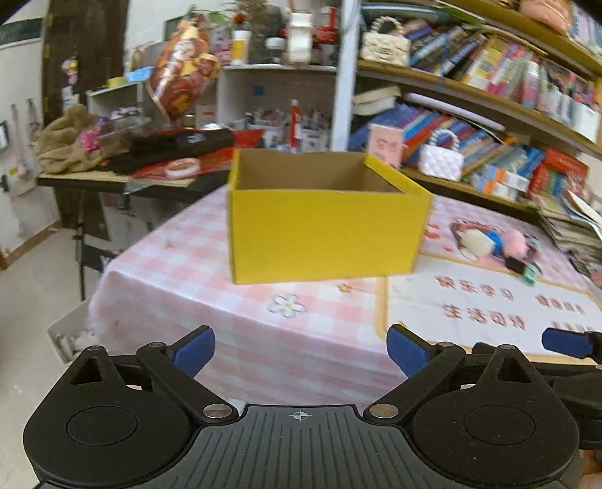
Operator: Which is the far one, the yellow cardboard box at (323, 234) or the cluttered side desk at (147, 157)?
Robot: The cluttered side desk
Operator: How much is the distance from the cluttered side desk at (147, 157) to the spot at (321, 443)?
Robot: 79.8 centimetres
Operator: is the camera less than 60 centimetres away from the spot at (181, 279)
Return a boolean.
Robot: True
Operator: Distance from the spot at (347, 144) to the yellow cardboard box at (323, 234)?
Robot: 51.8 centimetres
